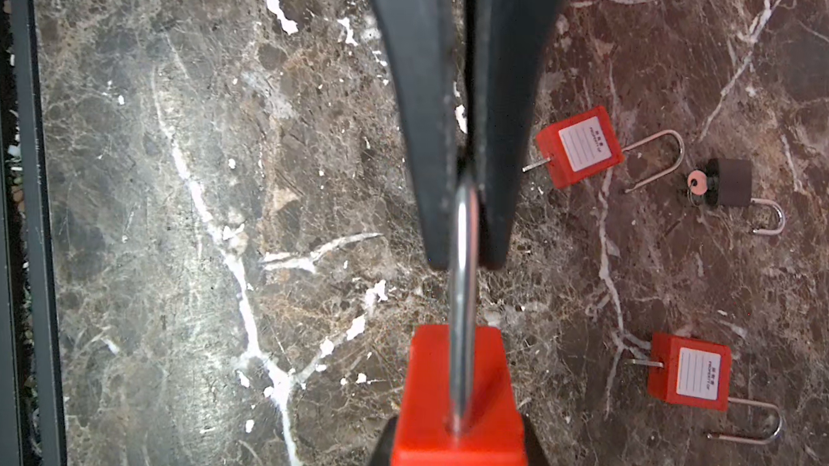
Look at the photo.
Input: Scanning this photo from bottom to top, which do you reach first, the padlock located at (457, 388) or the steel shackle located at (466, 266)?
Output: the padlock
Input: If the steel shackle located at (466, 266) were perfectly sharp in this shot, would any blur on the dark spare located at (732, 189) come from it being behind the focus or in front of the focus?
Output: behind the focus
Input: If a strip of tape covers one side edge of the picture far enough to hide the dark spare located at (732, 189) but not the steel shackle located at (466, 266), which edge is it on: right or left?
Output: right
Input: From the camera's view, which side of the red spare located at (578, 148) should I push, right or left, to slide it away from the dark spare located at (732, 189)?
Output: right
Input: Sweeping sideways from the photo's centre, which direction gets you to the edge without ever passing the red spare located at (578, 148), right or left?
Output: left
